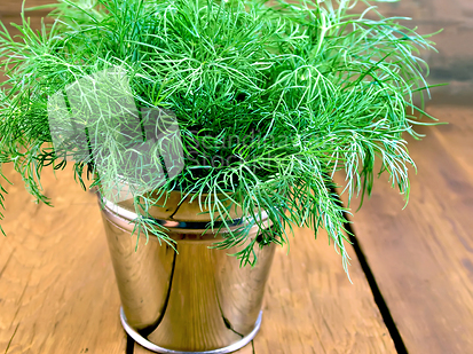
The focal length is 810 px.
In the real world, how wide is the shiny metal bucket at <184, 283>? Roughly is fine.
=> 107 mm.
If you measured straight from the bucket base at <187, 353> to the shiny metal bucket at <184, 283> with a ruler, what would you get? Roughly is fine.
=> 46 mm.
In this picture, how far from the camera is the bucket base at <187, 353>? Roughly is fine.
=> 439 mm.
